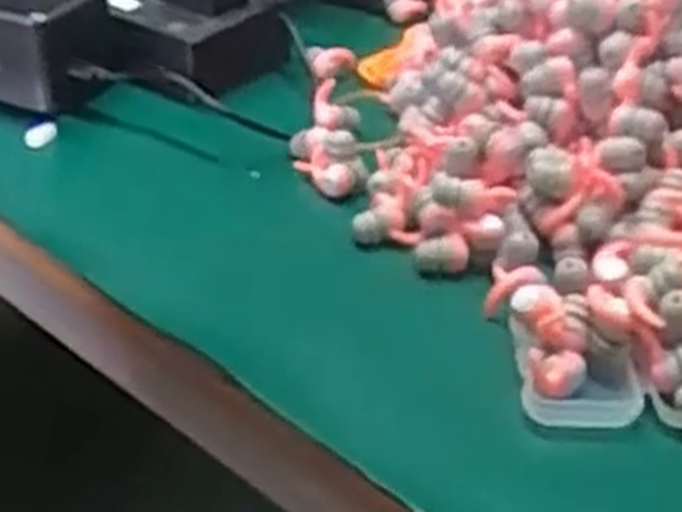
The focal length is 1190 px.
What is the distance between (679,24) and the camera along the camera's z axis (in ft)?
1.483

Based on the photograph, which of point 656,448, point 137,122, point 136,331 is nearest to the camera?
point 656,448

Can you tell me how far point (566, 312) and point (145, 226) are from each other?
0.580ft

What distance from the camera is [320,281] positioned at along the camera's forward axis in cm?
43.8

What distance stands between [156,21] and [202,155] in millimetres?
86

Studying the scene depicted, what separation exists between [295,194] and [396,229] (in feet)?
0.188

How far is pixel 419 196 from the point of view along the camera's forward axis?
450 mm

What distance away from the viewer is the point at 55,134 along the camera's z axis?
0.542 m

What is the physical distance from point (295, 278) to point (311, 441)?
9.0cm

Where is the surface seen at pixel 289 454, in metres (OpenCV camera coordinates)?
(-0.017, 0.063, 0.375)

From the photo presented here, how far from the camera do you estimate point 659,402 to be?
0.369 m

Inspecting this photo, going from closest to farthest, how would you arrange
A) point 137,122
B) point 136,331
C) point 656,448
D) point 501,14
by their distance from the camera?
point 656,448, point 136,331, point 501,14, point 137,122

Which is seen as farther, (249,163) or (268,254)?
(249,163)

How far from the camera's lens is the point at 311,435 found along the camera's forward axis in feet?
1.192

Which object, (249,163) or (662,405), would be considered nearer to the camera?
(662,405)

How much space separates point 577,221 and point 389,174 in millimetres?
77

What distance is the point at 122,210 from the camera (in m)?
0.482

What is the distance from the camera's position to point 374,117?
54.3cm

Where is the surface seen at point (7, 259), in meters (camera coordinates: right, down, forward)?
(-0.138, 0.001, 0.485)

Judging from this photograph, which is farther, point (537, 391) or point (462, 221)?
point (462, 221)

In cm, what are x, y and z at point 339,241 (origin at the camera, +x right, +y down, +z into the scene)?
(-0.1, -0.5, 45.6)

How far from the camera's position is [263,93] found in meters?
0.560

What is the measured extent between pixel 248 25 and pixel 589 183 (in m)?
0.210
